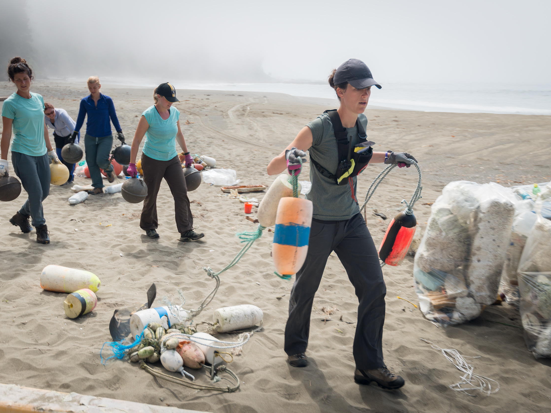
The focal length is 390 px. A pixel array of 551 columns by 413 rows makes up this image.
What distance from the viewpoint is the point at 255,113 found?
1809 centimetres

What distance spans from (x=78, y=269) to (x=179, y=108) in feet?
50.9

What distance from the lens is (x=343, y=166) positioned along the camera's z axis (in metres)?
2.48

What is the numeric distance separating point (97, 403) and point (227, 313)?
129 centimetres

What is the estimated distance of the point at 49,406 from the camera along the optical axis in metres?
2.07

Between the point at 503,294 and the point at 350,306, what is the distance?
1.52 m

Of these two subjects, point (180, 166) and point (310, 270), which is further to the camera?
point (180, 166)

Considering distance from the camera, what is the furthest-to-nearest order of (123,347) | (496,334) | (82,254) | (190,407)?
(82,254) → (496,334) → (123,347) → (190,407)

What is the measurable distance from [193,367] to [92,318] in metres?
1.19

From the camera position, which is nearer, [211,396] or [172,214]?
[211,396]

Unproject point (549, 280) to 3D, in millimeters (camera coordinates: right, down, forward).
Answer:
(2192, 594, 3107)

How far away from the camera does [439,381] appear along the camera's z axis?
2.89 meters

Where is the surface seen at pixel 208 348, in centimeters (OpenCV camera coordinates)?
(-49, 104, 283)

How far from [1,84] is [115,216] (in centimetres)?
3282

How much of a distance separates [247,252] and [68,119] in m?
4.26

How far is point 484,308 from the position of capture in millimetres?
3737

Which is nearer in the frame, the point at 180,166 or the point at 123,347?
the point at 123,347

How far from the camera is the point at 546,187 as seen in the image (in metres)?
3.58

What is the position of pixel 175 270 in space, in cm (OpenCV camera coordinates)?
(-116, 74, 445)

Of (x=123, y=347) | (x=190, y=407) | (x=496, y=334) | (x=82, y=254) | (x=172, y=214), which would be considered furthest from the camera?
(x=172, y=214)

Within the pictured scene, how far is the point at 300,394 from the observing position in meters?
2.66

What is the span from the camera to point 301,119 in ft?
54.6

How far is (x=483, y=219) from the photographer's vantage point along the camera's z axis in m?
3.38
